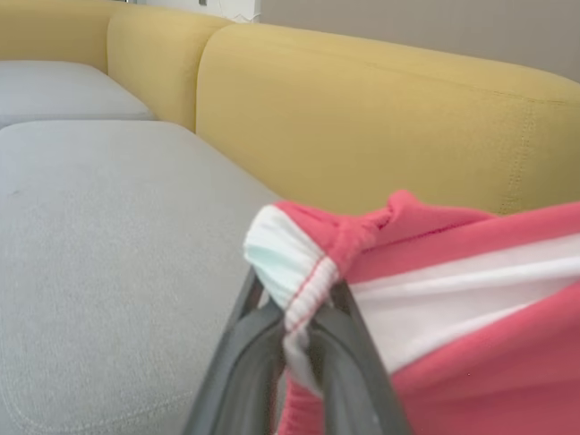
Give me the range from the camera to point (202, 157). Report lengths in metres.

1.092 metres, roughly.

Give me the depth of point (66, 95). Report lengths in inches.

Around 61.0 inches.

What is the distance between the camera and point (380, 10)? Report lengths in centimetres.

About 113.9 centimetres from the camera.

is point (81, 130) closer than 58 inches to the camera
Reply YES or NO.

YES

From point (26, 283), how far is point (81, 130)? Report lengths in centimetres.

About 68.6 centimetres, straight-line.

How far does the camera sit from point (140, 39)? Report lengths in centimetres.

It's about 178.6 centimetres away.

